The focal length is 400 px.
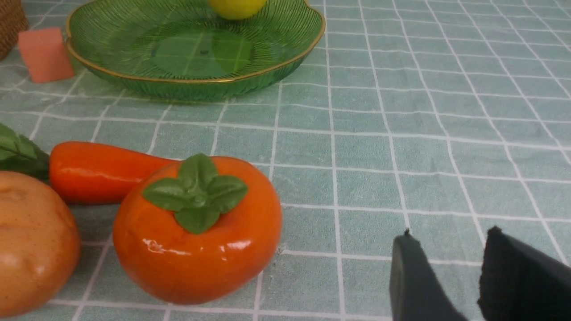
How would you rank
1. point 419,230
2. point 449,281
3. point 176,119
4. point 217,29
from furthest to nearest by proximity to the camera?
point 217,29 → point 176,119 → point 419,230 → point 449,281

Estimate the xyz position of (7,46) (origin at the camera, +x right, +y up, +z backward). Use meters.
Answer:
(-0.292, 0.124, -0.413)

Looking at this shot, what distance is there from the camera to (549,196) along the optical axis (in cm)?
30.2

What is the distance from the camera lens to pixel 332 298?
235 millimetres

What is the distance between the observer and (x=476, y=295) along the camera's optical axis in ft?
0.786

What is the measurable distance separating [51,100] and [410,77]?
34.0cm

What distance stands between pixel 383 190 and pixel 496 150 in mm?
113

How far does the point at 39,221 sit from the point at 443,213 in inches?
9.70

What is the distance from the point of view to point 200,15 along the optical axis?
0.483m

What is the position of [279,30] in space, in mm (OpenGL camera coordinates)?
(-17, 156, -461)

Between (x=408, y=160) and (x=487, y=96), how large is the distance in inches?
5.42

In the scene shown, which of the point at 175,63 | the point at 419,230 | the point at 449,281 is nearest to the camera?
the point at 449,281

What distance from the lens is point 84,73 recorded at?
1.289 feet

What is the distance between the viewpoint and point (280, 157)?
31.9 cm

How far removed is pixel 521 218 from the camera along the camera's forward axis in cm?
28.6

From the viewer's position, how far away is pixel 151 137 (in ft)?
1.078

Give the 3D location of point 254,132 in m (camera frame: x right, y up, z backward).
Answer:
(-0.033, 0.030, -0.341)

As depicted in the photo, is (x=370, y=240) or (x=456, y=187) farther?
(x=456, y=187)

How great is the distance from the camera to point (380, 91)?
395 millimetres

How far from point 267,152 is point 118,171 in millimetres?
112

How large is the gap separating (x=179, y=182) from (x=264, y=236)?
0.053 meters

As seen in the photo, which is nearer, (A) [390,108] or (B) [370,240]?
(B) [370,240]
